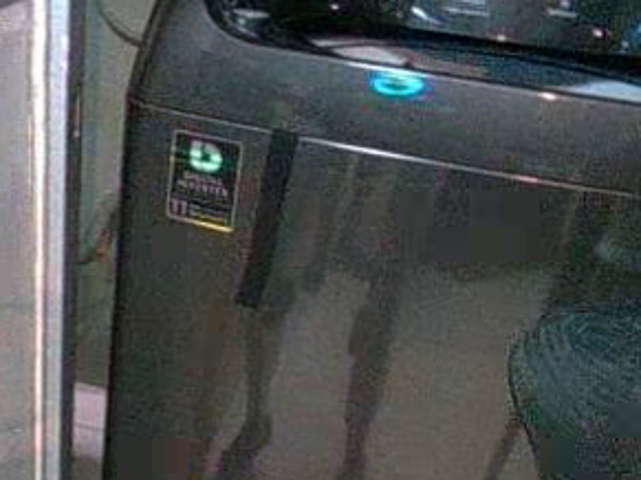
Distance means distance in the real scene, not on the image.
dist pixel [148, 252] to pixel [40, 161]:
7.9cm
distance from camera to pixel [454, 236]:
47.0cm
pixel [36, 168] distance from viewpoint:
48.5cm
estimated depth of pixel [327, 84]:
45.7cm
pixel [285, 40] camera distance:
46.8cm
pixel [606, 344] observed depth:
9.2cm
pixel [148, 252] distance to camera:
50.0cm
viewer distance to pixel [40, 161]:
48.7cm
